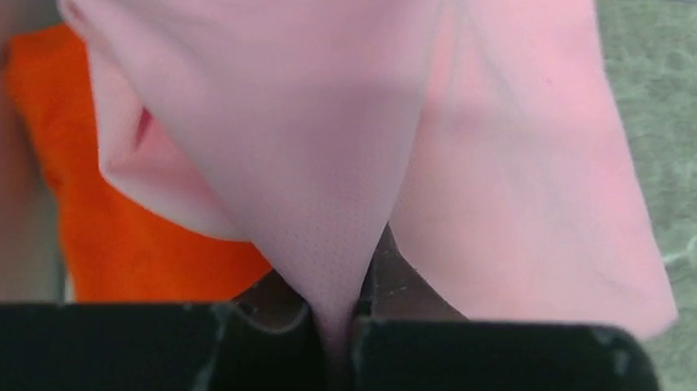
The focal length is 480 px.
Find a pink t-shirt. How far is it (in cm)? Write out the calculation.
Location: (477, 126)
Opposite edges: (131, 196), (620, 120)
Apparent size = sqrt((620 - 131)**2 + (196 - 120)**2) = 495 px
Actual size ~ 21.4 cm
Depth = focal length * actual size / apparent size = 480 * 21.4 / 495 = 20.8 cm
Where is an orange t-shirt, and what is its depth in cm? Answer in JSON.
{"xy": [123, 238], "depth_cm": 21.3}
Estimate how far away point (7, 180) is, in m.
0.21
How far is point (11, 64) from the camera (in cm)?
21.1
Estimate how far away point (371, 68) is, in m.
0.18
